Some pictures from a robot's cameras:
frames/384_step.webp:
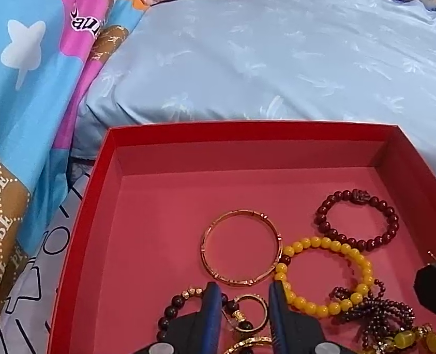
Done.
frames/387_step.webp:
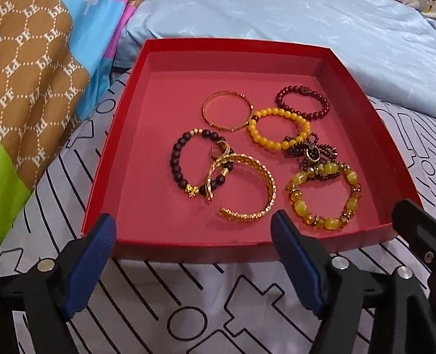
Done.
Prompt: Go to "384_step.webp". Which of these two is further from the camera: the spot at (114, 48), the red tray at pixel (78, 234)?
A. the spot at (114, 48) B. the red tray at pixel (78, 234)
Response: A

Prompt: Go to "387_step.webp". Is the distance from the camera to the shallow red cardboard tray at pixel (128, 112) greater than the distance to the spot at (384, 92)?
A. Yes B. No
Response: B

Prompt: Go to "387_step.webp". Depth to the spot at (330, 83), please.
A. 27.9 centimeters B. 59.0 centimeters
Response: A

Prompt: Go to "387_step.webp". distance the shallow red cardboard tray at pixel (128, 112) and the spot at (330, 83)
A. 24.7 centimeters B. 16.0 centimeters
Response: A

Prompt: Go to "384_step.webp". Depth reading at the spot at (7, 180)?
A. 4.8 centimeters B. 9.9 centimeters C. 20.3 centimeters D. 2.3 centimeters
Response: C

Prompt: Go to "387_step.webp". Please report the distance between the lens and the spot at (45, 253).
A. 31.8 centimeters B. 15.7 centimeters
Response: B

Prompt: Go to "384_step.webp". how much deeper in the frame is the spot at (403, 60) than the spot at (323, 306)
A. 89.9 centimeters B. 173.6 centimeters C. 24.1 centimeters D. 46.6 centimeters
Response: C

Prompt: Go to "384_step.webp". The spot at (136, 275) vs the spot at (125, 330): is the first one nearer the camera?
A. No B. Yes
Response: A

